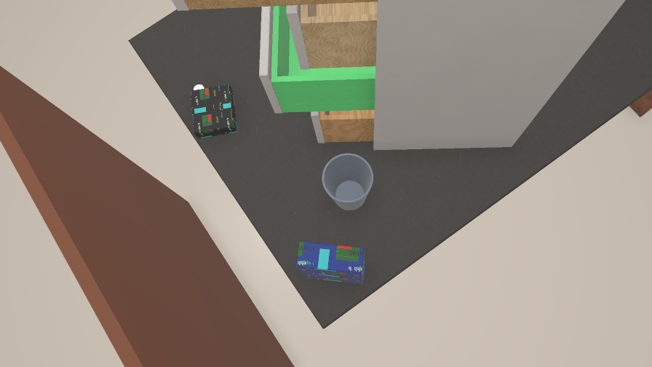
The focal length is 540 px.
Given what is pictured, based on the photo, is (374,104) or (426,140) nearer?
(374,104)

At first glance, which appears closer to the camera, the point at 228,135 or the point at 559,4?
the point at 559,4

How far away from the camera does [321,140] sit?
94.2 centimetres

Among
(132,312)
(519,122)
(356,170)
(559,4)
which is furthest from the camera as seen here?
(356,170)

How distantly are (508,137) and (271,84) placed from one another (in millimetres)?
412

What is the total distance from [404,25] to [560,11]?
0.156 meters

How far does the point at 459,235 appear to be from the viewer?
5.901 feet

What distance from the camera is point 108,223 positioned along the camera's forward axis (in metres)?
0.923

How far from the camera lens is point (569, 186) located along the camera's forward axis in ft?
5.955

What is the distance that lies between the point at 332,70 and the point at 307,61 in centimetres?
17.4

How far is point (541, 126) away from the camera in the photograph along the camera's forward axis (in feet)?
3.088

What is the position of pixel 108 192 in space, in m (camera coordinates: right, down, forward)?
(-0.423, 0.018, 1.045)

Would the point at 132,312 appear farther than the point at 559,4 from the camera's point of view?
Yes

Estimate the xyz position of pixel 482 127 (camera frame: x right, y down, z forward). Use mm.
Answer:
(247, -89, 845)

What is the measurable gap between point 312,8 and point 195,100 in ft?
1.307

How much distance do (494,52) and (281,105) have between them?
1.045ft

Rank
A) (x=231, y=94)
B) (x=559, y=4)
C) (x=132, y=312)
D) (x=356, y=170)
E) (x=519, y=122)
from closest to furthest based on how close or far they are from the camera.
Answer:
1. (x=559, y=4)
2. (x=132, y=312)
3. (x=519, y=122)
4. (x=356, y=170)
5. (x=231, y=94)

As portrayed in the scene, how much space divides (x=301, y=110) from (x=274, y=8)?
0.501ft

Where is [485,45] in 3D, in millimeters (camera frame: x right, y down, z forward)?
(180, -155, 604)

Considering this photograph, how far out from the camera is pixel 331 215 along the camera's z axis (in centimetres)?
92.7

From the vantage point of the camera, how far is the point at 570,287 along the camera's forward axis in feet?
5.669

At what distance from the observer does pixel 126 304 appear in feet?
2.496

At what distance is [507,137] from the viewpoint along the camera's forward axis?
88.8 centimetres
